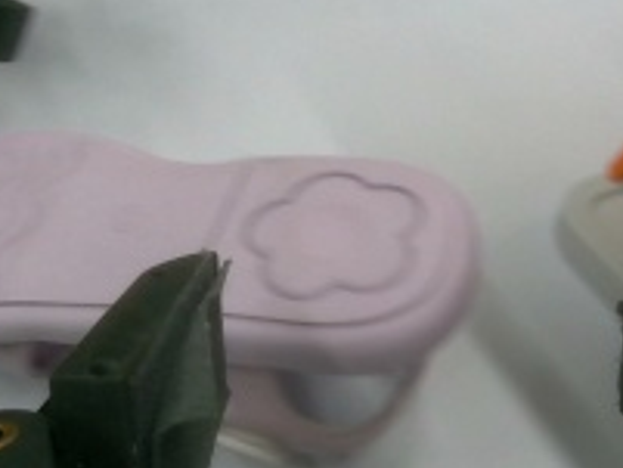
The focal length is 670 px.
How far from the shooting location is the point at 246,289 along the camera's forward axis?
140mm

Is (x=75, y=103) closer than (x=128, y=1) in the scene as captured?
Yes

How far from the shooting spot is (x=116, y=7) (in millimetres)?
343

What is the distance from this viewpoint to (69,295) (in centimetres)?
15.5

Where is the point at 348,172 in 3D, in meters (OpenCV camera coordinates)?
(0.009, -0.014, 0.154)

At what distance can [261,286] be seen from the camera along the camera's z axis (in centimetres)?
14.0

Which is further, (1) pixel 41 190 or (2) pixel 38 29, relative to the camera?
(2) pixel 38 29

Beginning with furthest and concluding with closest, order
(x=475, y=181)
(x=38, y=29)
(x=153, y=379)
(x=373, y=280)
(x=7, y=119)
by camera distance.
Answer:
1. (x=38, y=29)
2. (x=7, y=119)
3. (x=475, y=181)
4. (x=373, y=280)
5. (x=153, y=379)

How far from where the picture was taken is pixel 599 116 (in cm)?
28.8

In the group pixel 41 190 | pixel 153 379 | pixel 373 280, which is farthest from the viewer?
pixel 41 190

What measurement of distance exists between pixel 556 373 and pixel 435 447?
0.046 m

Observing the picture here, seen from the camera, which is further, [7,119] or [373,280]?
[7,119]

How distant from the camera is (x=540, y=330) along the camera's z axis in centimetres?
20.9

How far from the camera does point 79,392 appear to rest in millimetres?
69

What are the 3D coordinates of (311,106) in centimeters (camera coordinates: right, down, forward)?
(0.1, -5.4, 28.9)

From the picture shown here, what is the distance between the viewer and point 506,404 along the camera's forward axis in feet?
0.626

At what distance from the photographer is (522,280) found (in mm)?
223

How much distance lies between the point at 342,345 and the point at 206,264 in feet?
0.143

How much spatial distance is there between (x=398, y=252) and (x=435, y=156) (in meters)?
0.137

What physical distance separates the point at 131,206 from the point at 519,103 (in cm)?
19.3

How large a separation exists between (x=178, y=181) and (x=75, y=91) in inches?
5.95

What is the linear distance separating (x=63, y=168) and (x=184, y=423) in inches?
4.66

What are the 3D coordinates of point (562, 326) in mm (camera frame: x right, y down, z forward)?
(81, 30, 210)
